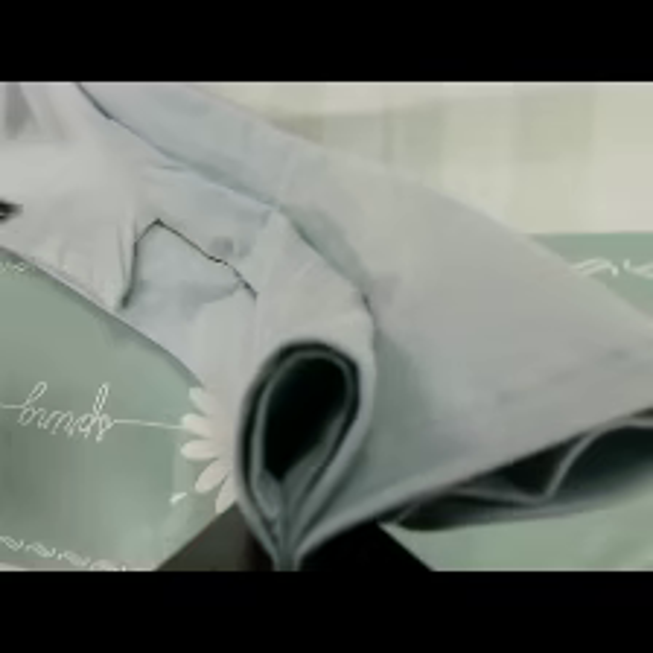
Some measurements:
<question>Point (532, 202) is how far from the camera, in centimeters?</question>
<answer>37.1 cm</answer>
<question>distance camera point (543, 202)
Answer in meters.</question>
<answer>0.368 m</answer>
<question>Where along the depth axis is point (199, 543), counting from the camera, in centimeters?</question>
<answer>14.3 cm</answer>
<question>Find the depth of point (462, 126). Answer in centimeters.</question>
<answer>38.7 cm</answer>
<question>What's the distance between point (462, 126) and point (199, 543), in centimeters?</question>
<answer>32.4 cm</answer>
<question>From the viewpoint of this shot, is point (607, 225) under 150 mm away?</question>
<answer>no</answer>
